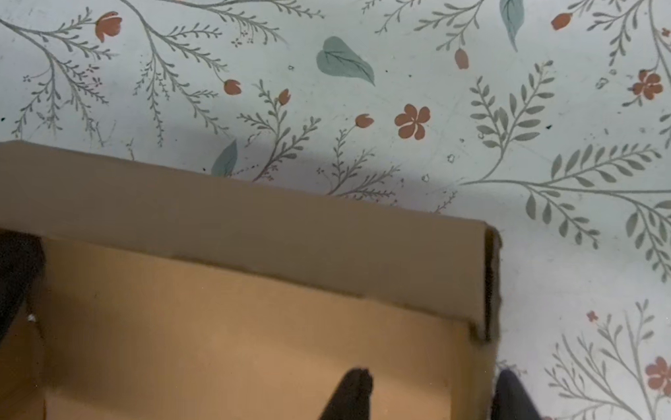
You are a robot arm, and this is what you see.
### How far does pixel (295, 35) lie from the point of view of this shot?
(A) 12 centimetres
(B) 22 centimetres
(B)

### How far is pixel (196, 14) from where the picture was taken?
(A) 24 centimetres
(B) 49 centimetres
(A)

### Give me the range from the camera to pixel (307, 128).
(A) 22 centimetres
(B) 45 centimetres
(A)

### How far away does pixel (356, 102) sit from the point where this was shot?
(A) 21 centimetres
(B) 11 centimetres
(A)

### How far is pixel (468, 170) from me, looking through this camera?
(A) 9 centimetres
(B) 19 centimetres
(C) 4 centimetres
(B)

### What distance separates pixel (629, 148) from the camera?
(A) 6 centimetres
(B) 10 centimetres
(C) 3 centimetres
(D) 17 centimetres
(D)

